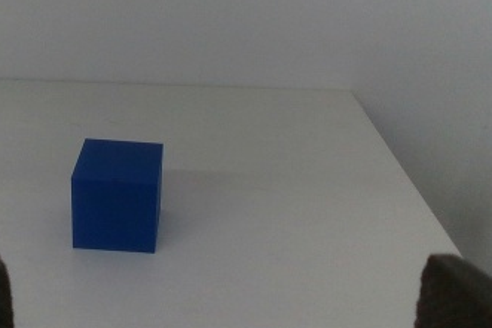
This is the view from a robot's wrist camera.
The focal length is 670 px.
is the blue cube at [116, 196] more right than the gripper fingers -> no
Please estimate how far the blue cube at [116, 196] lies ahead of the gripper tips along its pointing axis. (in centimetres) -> around 25.4 centimetres
